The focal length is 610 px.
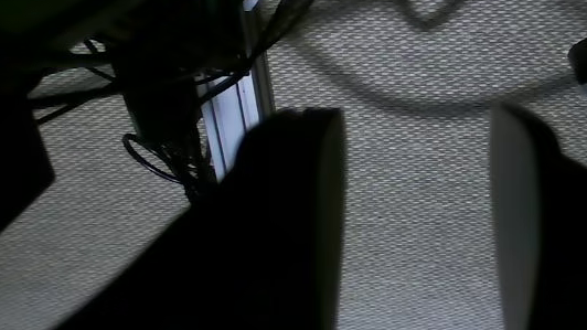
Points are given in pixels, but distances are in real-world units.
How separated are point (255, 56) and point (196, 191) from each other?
20.7cm

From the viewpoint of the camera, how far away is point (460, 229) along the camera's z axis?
0.751 metres

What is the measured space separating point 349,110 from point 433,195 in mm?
151

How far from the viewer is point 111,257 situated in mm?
906

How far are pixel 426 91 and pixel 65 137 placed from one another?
45.5 cm

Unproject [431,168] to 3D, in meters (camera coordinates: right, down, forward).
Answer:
(0.168, 0.004, 0.716)

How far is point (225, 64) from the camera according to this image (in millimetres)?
613

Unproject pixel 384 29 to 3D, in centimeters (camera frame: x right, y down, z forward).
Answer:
(10.0, -14.7, 64.5)

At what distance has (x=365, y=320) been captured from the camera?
857 mm

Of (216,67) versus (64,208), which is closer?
(216,67)

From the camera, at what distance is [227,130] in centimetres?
67.0

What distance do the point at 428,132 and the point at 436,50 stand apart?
0.102 m

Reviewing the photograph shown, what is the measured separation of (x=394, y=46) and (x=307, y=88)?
113mm

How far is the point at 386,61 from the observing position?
0.663 m

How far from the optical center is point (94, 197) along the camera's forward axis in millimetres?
860

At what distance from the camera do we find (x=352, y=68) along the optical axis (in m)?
0.677

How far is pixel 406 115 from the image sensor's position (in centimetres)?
69.0

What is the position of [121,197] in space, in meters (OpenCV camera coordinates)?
(-0.217, 0.041, 0.851)

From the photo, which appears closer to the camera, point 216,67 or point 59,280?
point 216,67

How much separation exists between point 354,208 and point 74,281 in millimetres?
436
